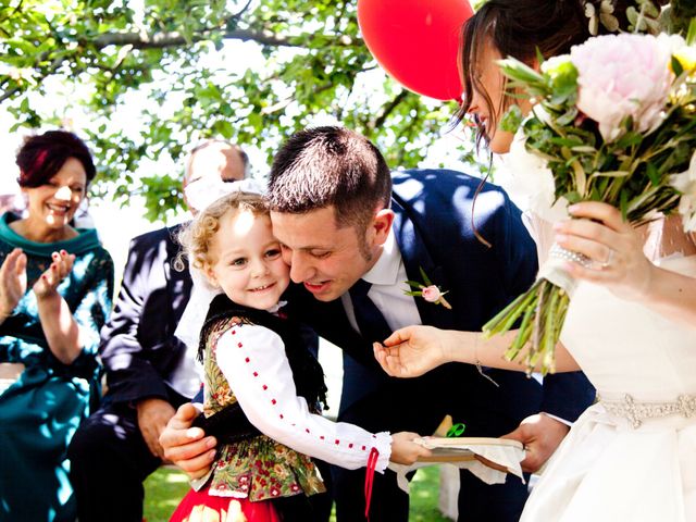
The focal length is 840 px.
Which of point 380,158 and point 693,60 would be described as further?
point 380,158

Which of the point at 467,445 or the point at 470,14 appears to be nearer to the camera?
the point at 467,445

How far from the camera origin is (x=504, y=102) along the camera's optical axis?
2393 mm

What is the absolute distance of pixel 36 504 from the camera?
4.15m

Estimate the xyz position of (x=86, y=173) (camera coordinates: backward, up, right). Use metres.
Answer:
(-4.65, 0.49, -1.45)

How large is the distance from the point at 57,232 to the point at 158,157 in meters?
1.84

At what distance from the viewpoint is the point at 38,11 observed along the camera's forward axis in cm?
538

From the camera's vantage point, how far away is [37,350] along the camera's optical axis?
4438 mm

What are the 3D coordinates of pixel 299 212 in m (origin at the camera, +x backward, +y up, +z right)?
(-2.82, 0.16, -0.16)

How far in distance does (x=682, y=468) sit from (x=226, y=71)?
454cm

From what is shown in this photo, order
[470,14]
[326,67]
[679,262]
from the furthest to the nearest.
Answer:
1. [326,67]
2. [470,14]
3. [679,262]

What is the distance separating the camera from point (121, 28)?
18.7 feet

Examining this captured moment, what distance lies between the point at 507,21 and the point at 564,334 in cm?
91

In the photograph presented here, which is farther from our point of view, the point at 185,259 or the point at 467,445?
the point at 185,259

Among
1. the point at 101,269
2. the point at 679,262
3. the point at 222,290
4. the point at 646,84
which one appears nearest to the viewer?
the point at 646,84

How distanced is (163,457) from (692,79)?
10.0ft

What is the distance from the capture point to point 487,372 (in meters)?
3.43

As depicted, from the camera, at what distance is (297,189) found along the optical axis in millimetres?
2852

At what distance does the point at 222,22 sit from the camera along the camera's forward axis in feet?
18.7

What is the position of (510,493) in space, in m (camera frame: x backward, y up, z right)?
(-3.30, -0.92, 0.64)

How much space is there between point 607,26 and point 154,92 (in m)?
4.59

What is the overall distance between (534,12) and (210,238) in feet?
4.30

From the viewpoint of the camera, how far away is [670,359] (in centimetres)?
215
